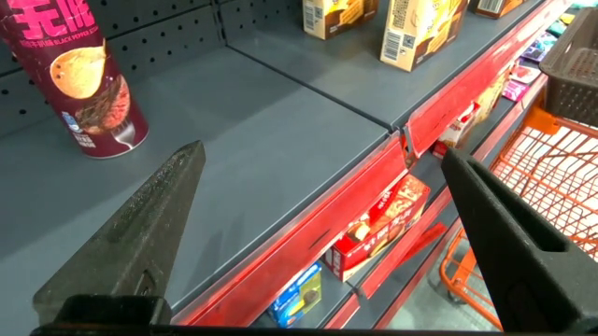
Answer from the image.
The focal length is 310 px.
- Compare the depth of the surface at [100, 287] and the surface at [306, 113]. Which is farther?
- The farther one is the surface at [306, 113].
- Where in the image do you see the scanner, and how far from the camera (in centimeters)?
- I'd need a view that shows the scanner, and this one doesn't.
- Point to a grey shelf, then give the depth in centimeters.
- [279, 140], 28.3 cm
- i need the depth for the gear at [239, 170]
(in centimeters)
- I can't find the gear in this picture.
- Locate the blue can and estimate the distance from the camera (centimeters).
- I'd need a view that shows the blue can, and this one doesn't.
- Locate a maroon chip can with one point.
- [84, 84]
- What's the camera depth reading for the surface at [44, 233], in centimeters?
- Somewhere near 23.2 cm.
